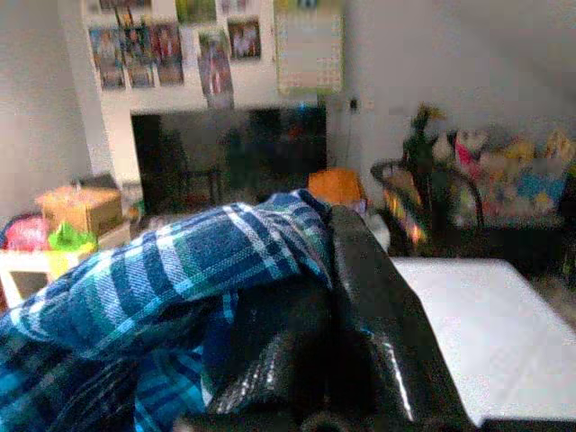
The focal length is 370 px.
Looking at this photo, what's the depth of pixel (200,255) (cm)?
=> 6.4cm.
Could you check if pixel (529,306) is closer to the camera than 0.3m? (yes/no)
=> No.
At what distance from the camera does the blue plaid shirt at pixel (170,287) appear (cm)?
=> 6.3cm.
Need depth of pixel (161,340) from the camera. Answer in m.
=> 0.073m.
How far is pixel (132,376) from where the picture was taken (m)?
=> 0.090m.
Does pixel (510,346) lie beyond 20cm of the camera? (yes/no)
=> Yes.
